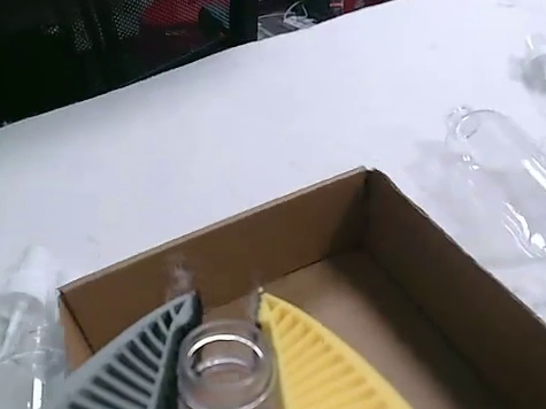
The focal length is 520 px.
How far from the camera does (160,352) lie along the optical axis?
102 millimetres

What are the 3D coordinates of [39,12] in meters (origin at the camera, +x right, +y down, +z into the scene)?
(-0.231, -0.190, 0.504)

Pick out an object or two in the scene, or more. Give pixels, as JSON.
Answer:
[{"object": "uncapped bottle", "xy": [222, 383]}]

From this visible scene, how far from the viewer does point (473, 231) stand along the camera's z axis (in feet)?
0.962

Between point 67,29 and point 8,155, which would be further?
point 67,29

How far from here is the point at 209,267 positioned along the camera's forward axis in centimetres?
25.1

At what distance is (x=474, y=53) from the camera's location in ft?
1.440

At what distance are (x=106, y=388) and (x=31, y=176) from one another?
307 millimetres

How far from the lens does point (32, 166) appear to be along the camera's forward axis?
36.9 cm

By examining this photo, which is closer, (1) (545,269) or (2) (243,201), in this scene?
(1) (545,269)

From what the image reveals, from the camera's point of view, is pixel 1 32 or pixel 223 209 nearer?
pixel 223 209

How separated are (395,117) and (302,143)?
0.072 meters

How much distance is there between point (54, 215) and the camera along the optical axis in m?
0.328

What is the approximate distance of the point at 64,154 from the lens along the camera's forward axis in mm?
376

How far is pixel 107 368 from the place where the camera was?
0.095 meters

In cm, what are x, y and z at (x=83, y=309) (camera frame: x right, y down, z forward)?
(-8.6, 4.8, 23.2)

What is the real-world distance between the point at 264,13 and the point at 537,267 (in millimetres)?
2019

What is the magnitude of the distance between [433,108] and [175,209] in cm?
20.2
